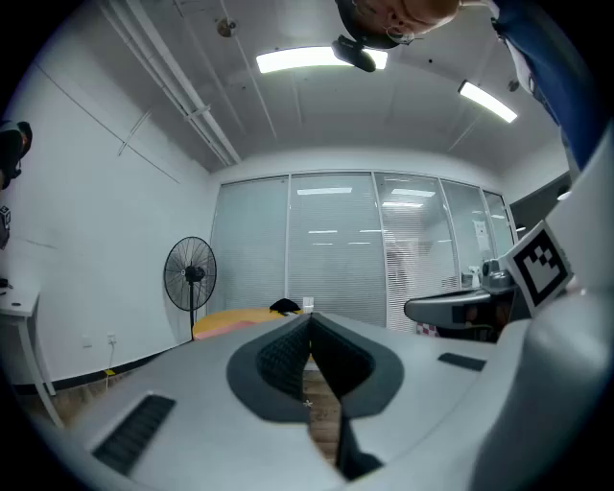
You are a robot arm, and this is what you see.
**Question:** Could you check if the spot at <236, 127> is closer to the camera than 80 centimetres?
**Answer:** No.

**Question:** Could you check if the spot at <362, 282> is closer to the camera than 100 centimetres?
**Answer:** No.

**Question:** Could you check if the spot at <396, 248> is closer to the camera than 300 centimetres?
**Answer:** Yes.

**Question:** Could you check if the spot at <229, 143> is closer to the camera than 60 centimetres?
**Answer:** No.

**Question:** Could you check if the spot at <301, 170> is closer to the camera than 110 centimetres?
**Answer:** No.

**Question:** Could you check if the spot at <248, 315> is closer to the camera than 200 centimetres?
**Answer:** Yes.

